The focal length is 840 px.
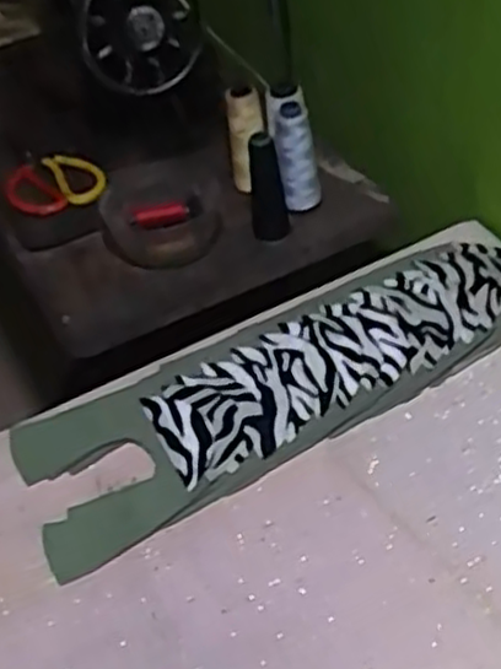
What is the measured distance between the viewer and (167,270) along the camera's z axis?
0.902 m

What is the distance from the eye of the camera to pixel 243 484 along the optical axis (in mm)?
667

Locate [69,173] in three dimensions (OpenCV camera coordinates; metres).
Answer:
(-0.204, -0.180, 1.012)

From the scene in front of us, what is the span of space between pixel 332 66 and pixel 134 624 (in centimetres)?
70.5

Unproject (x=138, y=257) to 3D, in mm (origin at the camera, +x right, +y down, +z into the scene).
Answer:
(-116, -79, 909)

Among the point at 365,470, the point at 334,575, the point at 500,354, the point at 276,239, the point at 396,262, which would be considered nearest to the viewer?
the point at 334,575

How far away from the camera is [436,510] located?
616 mm

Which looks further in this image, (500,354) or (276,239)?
(276,239)

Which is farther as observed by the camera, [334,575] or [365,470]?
[365,470]

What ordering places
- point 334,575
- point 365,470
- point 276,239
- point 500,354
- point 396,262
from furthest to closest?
point 276,239, point 396,262, point 500,354, point 365,470, point 334,575

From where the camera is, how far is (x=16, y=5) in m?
1.447

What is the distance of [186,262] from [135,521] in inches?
13.30

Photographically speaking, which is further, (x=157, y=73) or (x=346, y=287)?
(x=157, y=73)

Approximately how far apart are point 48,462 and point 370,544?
0.896 ft

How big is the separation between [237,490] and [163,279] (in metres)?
0.308

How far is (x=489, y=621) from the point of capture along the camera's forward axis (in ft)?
1.781

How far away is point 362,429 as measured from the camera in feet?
2.267

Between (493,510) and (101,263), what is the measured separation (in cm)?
50.2

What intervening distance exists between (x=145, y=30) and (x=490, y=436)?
0.665m

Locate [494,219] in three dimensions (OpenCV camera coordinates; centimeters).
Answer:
(24.7, -11.6, 85.2)

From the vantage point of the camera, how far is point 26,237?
94.2cm

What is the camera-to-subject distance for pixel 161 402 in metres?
0.725

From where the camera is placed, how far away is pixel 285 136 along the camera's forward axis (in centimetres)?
88.9
